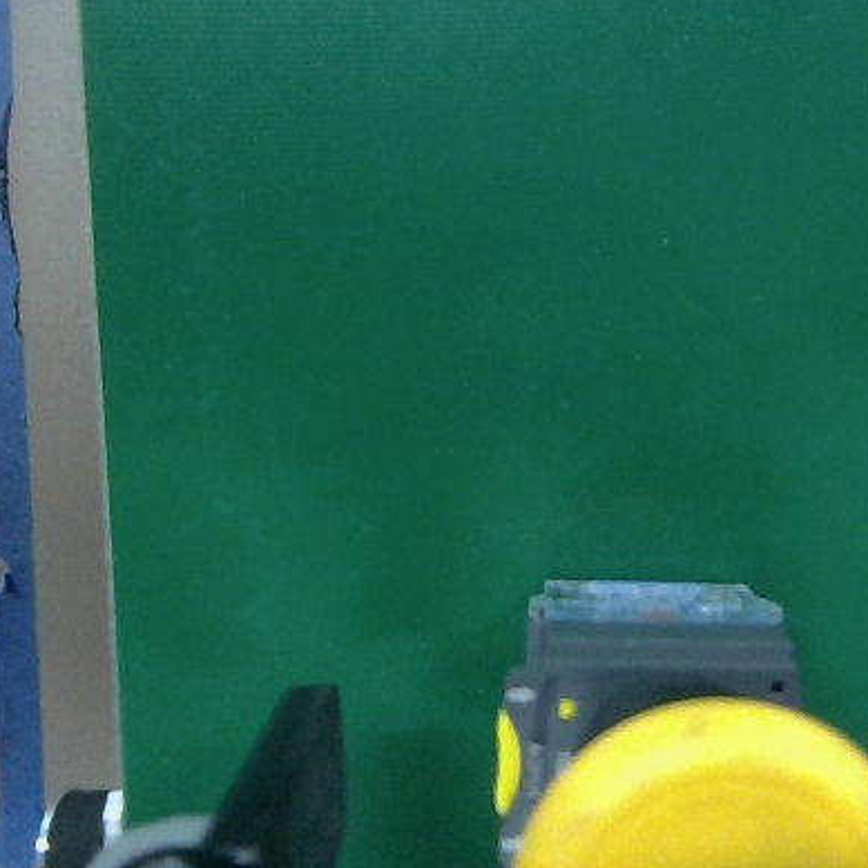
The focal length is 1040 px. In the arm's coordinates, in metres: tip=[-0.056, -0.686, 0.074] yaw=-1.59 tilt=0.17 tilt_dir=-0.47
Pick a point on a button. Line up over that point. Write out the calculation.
Button: at (719, 779)
Where the gripper would land: (642, 709)
Offset right in the picture ≈ 0.004 m
Offset up in the picture ≈ 0.003 m
Picture right, in the arm's axes = (cos(yaw), sin(yaw)) = (cos(-1.59), sin(-1.59)) = (-0.019, -1.000)
Picture up, in the arm's axes = (-sin(yaw), cos(yaw)) = (1.000, -0.019)
Move = offset right · picture right + offset up · picture up = 0.004 · (-0.019, -1.000) + 0.003 · (1.000, -0.019) = (0.003, -0.004) m
New position = tip + move = (-0.056, -0.686) + (0.003, -0.004) = (-0.053, -0.690) m
Length of the move = √(0.003² + (-0.004)²) = 0.005 m
Lined up before moving (within 0.02 m)? 0.005 < 0.02, so yes
